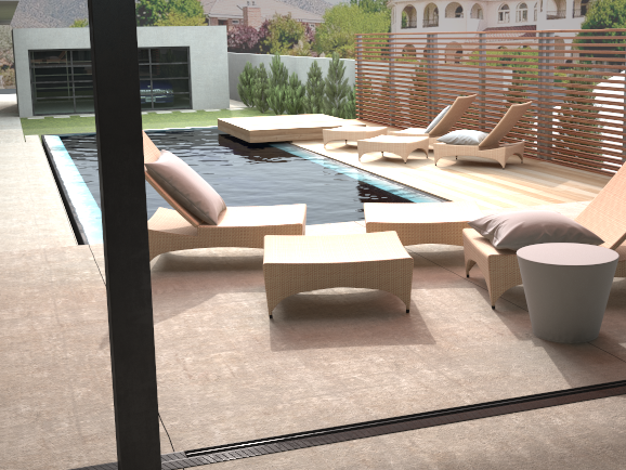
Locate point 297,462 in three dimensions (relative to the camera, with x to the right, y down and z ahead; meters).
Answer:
(-0.05, 0.77, 3.25)

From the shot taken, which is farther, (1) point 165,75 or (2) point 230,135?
(1) point 165,75

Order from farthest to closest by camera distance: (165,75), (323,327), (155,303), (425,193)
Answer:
(165,75)
(425,193)
(155,303)
(323,327)

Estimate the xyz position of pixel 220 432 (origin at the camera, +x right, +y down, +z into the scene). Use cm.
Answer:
(-34, 73, 357)

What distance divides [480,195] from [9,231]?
4.79 metres

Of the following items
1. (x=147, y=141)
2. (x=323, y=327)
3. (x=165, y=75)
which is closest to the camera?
(x=323, y=327)

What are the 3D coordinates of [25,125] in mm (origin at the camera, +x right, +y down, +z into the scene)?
(-8255, -3169, 27817)

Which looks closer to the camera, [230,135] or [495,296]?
[495,296]

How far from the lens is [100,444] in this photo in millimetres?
3500

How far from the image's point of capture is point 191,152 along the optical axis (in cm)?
1476

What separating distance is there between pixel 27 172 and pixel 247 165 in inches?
114

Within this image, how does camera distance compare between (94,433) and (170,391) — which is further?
(170,391)

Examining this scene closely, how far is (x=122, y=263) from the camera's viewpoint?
290 cm

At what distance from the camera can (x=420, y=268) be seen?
233 inches

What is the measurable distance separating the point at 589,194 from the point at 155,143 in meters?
8.24

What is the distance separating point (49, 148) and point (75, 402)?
12374mm

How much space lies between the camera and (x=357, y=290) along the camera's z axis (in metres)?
5.44

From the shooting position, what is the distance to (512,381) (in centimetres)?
397

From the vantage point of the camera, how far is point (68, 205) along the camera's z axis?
1030cm

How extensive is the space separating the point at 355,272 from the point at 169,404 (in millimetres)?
1410

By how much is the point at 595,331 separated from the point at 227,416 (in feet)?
5.96

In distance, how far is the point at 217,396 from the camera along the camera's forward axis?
3.92 meters

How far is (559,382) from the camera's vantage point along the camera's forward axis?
12.9 ft
